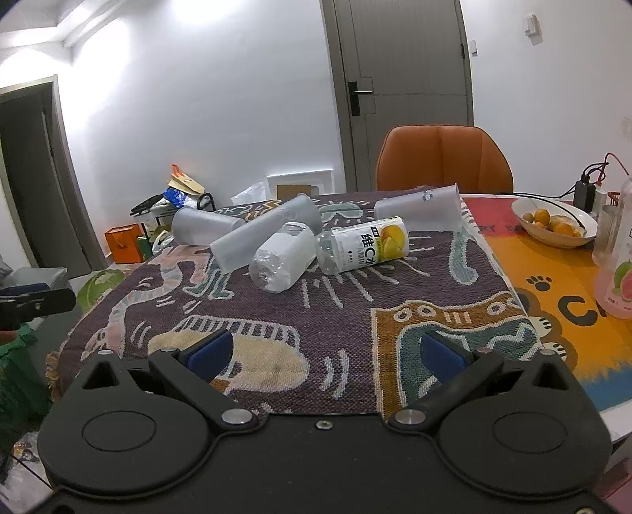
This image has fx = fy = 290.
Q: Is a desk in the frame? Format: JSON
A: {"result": true}
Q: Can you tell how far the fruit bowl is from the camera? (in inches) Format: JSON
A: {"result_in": 18}
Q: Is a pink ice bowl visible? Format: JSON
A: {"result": false}
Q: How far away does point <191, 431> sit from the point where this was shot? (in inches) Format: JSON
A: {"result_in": 2}
